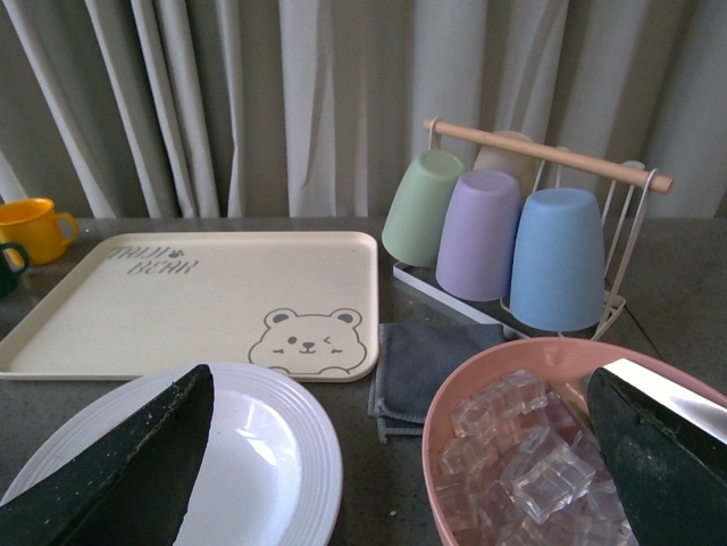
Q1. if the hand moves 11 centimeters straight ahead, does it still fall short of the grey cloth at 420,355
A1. Yes.

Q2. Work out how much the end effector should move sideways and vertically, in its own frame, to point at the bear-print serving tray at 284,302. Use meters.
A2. It's 0.099 meters left and 0.212 meters down.

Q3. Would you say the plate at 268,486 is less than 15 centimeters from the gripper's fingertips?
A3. No.

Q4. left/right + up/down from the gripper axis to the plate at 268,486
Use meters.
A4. Go 0.076 meters left and 0.217 meters down.

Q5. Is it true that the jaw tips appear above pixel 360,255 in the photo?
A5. No.

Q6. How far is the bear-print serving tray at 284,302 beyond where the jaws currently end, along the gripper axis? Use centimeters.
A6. Close to 35.6 centimeters.

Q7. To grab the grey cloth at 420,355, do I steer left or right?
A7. right

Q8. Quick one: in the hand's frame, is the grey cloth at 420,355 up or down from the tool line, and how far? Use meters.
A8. Move the gripper 0.206 meters down.

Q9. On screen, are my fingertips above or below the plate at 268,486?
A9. The fingertips appear above the plate at 268,486 in the photo.

